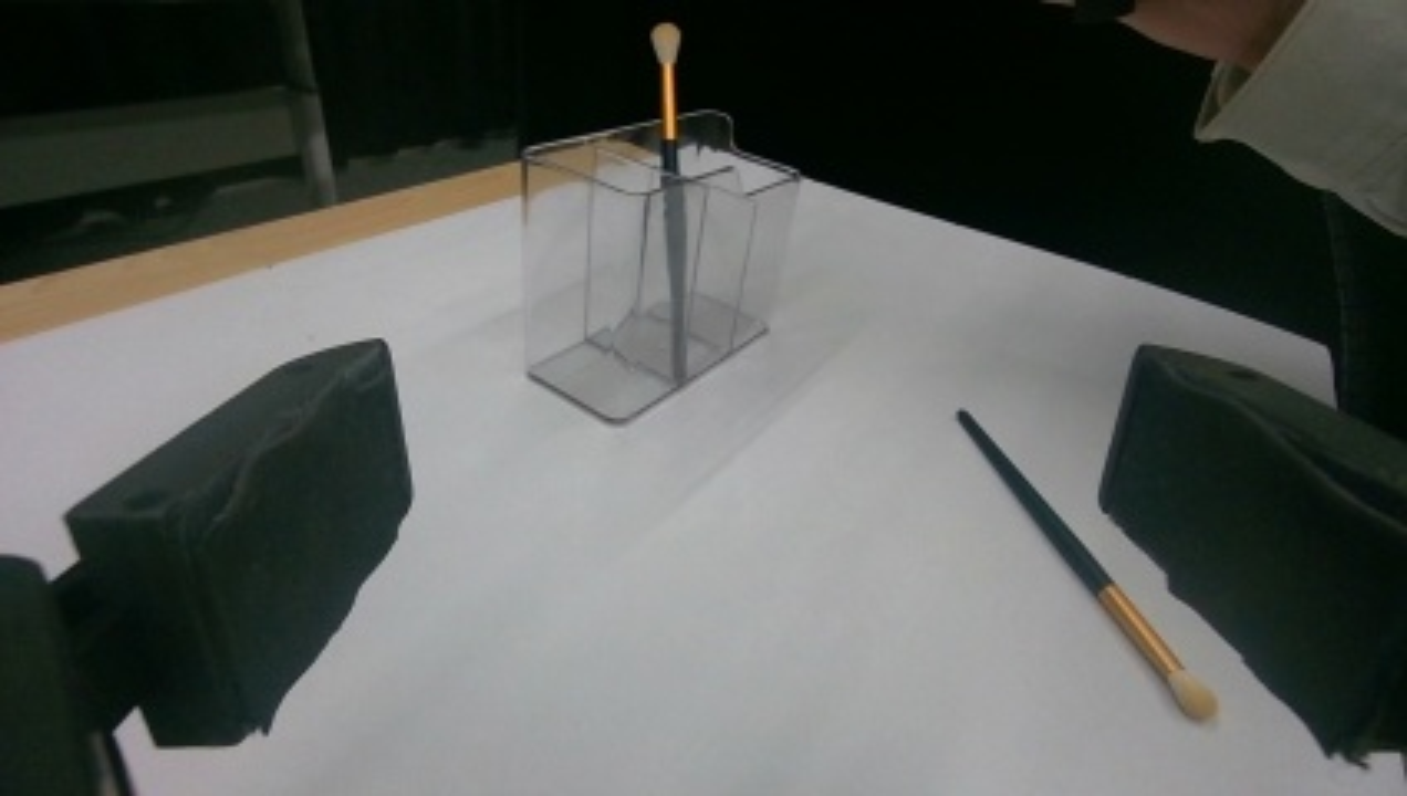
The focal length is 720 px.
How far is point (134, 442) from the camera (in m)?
0.265
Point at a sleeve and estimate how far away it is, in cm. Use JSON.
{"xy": [1312, 107], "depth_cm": 25.8}
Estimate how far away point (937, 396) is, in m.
0.356
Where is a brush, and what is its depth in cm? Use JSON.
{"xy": [1192, 698], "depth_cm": 22.1}
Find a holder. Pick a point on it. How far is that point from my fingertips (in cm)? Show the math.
Where the fingertips would meet: pixel (735, 367), depth: about 10.8 cm
Holder: pixel (652, 243), depth: about 26.7 cm
Ahead = object depth - fingertip depth = 26.7 - 10.8 = 15.9 cm
Right of the fingertips: about -2.4 cm
Down from the fingertips: about -5.3 cm
Straight-line distance = sqrt(ahead^2 + right^2 + down^2) = sqrt(15.9^2 + (-2.4)^2 + (-5.3)^2) = 16.9 cm
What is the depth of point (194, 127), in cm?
149.2
